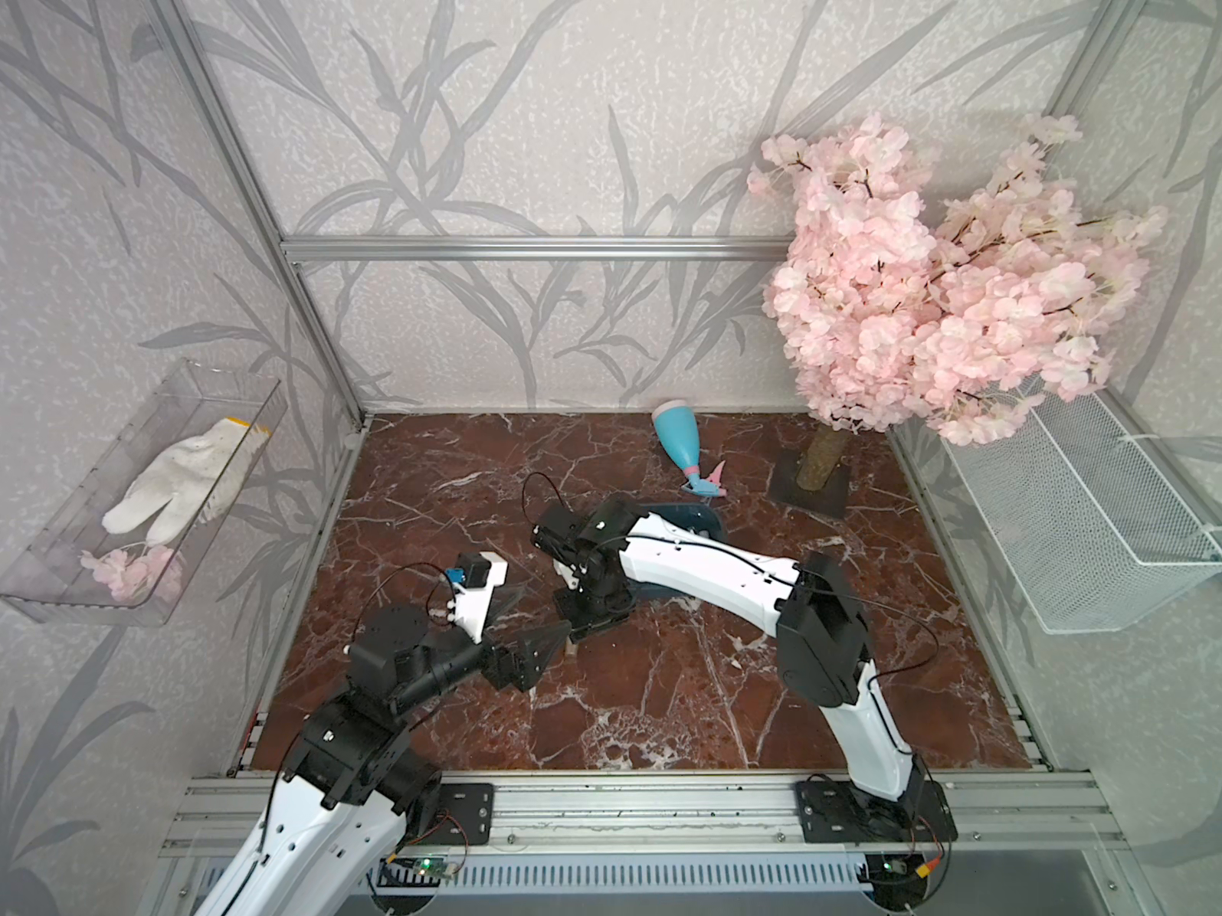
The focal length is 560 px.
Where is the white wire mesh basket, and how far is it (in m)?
(1107, 551), 0.612 m
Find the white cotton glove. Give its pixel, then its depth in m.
(186, 481), 0.689 m
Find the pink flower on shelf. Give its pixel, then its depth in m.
(158, 576), 0.568 m
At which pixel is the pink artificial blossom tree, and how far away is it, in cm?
(887, 302), 71.6 cm
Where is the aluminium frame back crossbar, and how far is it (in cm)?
(709, 248), 121.7 cm
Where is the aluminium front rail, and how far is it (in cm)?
(1039, 811), 76.8 cm
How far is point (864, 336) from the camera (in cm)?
66.6
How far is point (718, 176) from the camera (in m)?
0.901
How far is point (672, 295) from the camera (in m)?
1.066
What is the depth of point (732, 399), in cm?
125.7
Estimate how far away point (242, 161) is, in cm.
84.0
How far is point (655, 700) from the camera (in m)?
0.851
